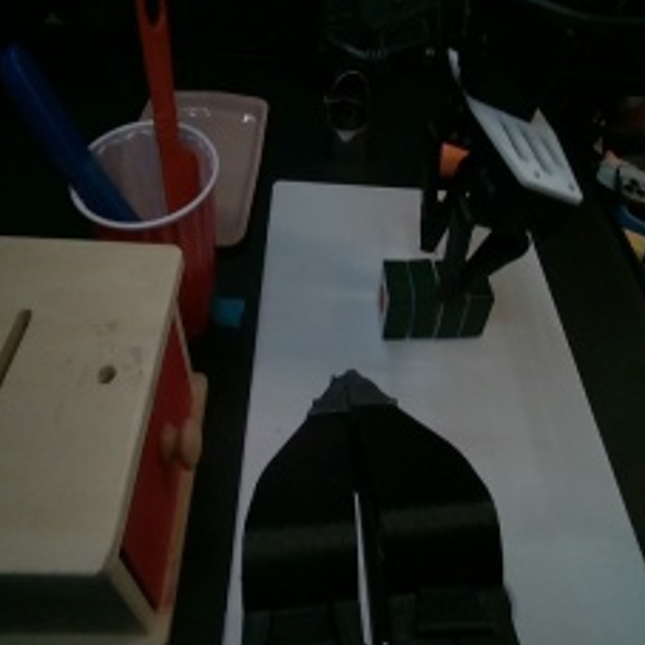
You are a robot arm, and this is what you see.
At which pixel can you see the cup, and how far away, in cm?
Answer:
149,183, 27 centimetres
